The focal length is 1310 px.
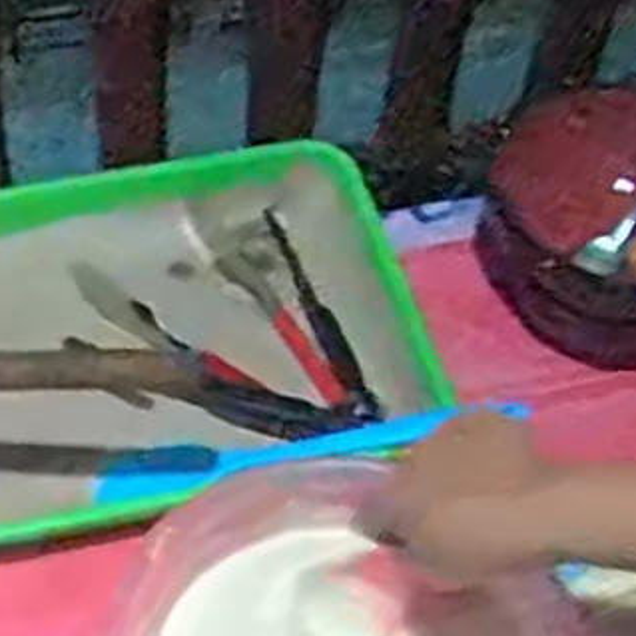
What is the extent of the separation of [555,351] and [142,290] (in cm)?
28.4

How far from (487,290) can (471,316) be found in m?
0.020

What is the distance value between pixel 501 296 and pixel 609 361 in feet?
0.270

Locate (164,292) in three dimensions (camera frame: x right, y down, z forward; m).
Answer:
(-0.106, -0.018, 0.913)

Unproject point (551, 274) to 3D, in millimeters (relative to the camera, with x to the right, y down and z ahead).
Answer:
(145, -26, 833)

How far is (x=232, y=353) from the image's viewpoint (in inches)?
36.49

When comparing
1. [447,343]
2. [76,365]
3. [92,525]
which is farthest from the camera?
[447,343]

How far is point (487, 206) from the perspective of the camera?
2.943ft

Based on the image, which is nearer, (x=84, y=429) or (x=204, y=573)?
(x=204, y=573)

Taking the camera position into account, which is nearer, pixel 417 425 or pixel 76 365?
pixel 76 365

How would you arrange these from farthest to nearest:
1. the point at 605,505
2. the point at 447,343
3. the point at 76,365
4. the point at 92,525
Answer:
the point at 447,343, the point at 92,525, the point at 76,365, the point at 605,505

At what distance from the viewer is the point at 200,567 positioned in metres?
0.709

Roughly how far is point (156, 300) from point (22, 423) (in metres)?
0.156

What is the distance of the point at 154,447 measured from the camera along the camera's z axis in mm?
794

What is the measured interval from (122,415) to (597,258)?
320 millimetres

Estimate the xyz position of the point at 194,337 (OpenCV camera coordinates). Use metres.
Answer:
(-0.087, 0.014, 0.927)

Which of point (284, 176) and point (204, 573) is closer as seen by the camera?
point (204, 573)

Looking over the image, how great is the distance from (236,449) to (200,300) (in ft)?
0.525

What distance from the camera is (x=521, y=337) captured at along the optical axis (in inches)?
33.95

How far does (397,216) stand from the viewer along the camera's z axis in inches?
36.03

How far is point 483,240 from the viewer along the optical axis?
0.885 metres

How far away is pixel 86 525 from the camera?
73.8 cm

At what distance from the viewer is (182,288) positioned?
91.2cm
